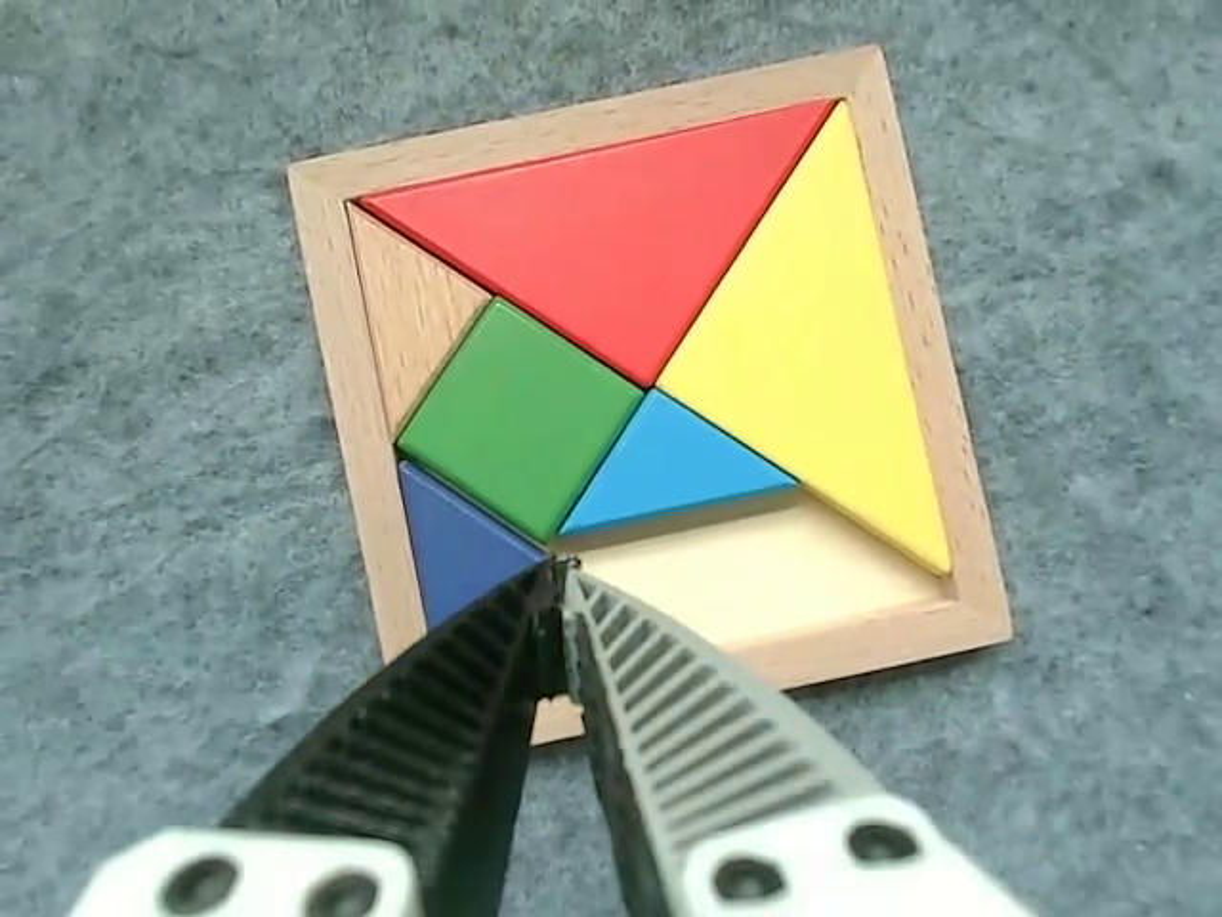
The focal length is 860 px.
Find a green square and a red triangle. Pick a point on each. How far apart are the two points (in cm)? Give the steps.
Green square: at (520, 415), depth ≈ 16.8 cm
Red triangle: at (611, 220), depth ≈ 17.0 cm
Offset across the image ≈ 4.3 cm
Depth offset = 17.0 - 16.8 = 0.2 cm
Total distance = sqrt(offset across the image^2 + depth offset^2) = sqrt(4.3^2 + 0.2^2) = 4.3 cm
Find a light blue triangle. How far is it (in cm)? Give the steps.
Position in the image: (669, 469)
Edges: (652, 390), (680, 511)
Size in the image = sqrt((680 - 652)^2 + (511 - 390)^2) = 124 px
Actual size ≈ 2.4 cm
Distance = focal length * actual size / size in the image = 860 * 2.4 / 124 = 16.6 cm
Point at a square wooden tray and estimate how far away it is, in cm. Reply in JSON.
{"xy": [337, 381], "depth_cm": 17.0}
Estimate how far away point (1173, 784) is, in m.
0.172
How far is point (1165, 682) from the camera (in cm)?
17.4
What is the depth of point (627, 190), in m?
0.171
